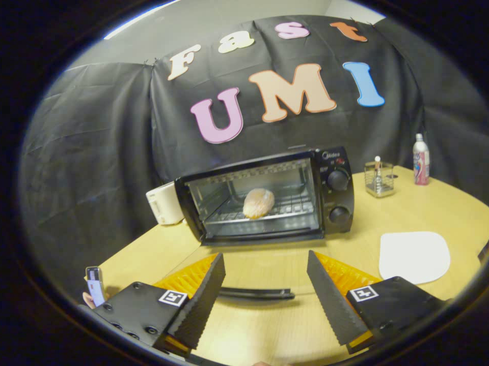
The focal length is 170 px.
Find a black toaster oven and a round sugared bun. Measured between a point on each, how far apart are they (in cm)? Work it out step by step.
Black toaster oven: pixel (322, 206), depth ≈ 28.3 cm
Round sugared bun: pixel (259, 200), depth ≈ 31.7 cm
Difference across the image ≈ 11.3 cm
Depth difference = 31.7 - 28.3 = 3.4 cm
Straight-line distance = √(difference across the image² + depth difference²) = √(11.3² + 3.4²) = 11.8 cm
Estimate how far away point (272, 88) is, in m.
0.64
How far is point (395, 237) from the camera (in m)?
0.23
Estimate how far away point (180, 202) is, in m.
0.31
